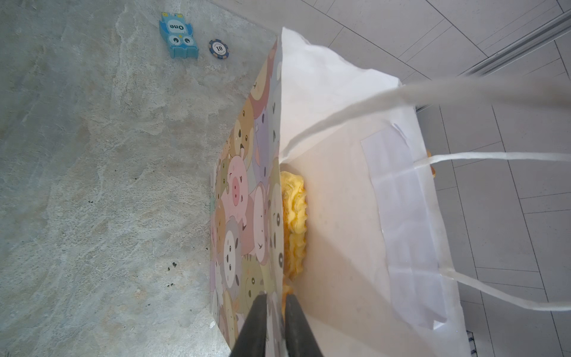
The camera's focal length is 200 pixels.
move to the blue owl block at (175, 30) in tool frame (millimetres; positive means right and down and forward): -173, -160, 368
